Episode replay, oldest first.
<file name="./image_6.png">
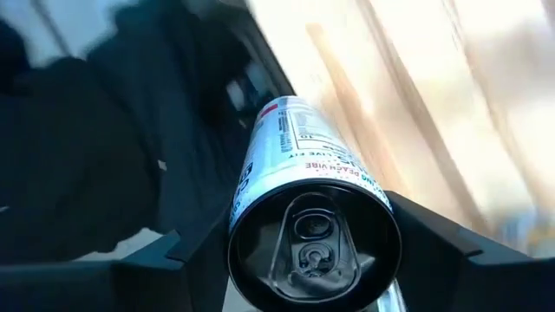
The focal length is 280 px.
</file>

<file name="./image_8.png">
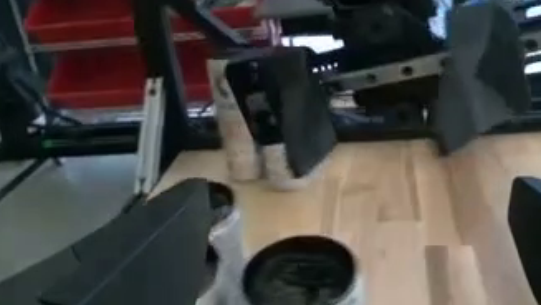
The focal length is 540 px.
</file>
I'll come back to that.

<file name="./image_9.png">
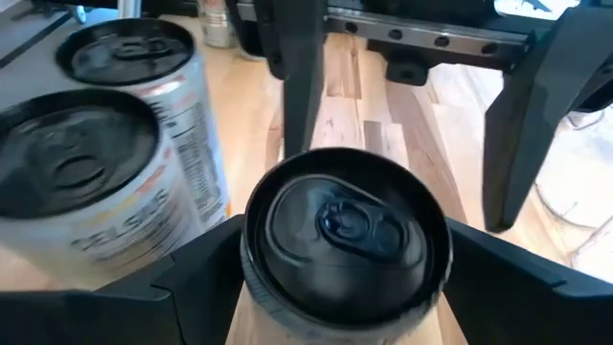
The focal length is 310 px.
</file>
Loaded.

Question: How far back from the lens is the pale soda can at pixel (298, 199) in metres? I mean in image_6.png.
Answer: 0.081 m, roughly.

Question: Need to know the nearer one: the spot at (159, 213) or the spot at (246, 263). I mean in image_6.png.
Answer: The spot at (246, 263) is nearer the lens.

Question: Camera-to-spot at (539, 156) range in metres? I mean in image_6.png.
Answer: It's roughly 0.207 m from the lens.

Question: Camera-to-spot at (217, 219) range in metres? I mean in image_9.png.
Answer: Its depth is about 0.193 m.

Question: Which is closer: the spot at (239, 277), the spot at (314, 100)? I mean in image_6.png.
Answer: The spot at (239, 277), it seems.

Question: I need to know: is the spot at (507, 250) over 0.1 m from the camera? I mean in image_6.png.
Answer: No.

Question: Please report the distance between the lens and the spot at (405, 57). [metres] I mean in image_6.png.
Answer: Around 0.228 m.

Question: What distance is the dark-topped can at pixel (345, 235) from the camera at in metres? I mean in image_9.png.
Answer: About 0.084 m.

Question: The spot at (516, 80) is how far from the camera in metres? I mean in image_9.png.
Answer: Close to 0.117 m.

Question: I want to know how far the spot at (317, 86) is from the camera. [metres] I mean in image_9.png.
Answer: Roughly 0.126 m from the viewpoint.

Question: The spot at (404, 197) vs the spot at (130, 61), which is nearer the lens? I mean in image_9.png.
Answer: The spot at (404, 197), I think.

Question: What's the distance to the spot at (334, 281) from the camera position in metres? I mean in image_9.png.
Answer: It's roughly 0.078 m from the lens.

